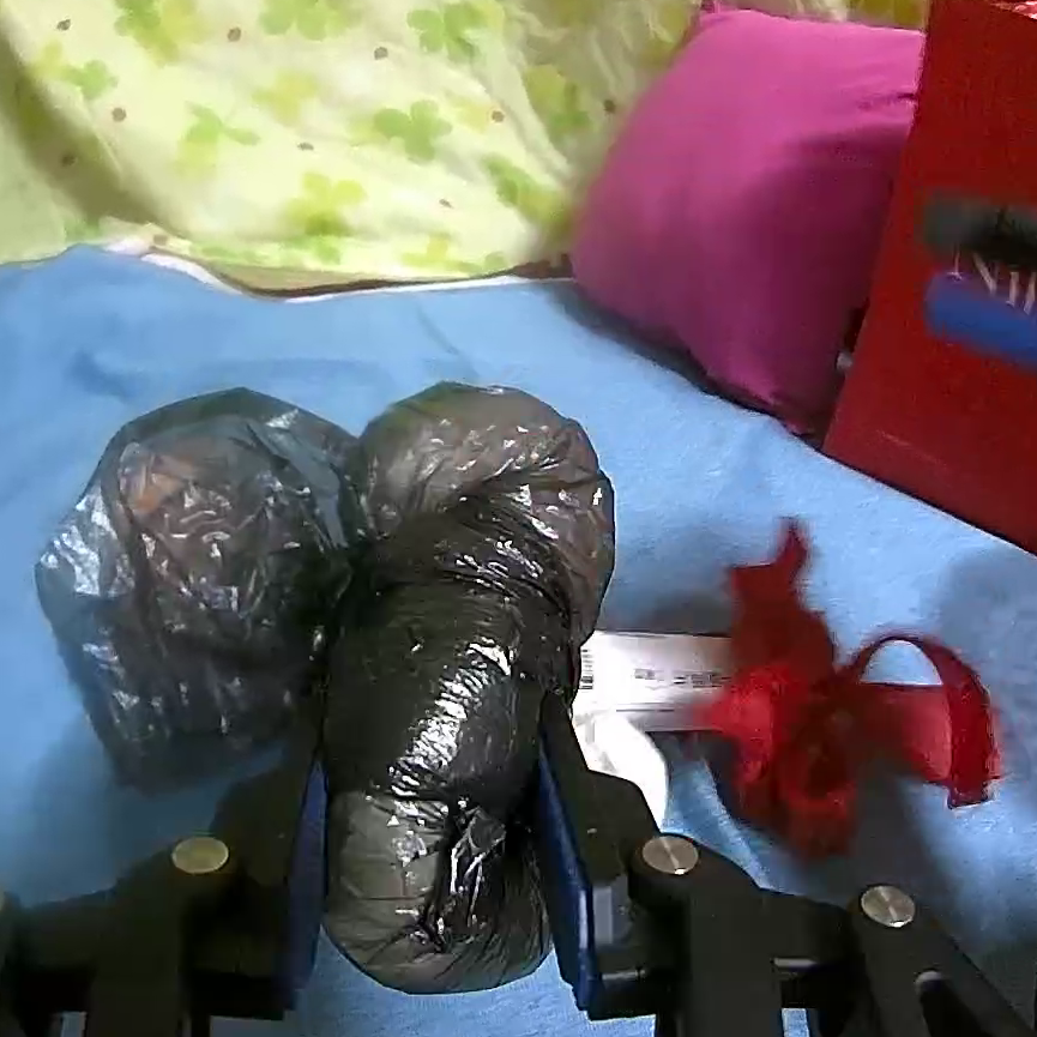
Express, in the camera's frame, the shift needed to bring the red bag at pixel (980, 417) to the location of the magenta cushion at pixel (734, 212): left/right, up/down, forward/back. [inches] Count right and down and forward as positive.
-4.4, -6.5, +4.7

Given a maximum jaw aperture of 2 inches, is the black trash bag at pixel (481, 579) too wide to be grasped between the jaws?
no

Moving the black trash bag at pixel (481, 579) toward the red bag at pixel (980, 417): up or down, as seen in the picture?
up

